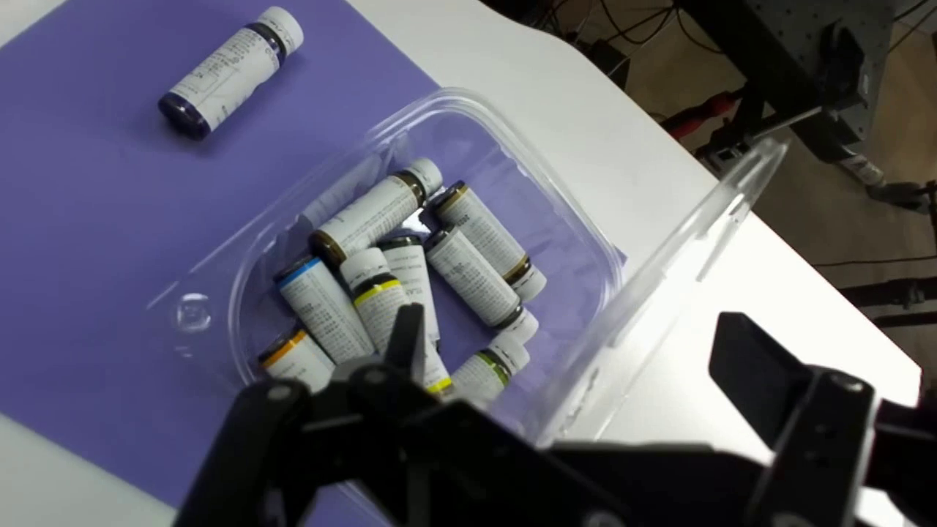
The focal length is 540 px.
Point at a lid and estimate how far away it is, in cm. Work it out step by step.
Position in the image: (366, 264)
Endpoints: (342, 277), (384, 257)
Size in the image = √((384 − 342)² + (277 − 257)²) = 47 px
Physical size ≈ 2.2 cm
Depth = focal length × physical size ÷ size in the image = 540 × 2.2 ÷ 47 = 25.3 cm
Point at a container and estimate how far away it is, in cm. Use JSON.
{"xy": [219, 319], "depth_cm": 25.2}
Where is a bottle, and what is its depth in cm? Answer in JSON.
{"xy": [213, 90], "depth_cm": 24.7}
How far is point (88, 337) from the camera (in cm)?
22.8
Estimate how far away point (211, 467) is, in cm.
8.8
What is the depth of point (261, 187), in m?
0.27
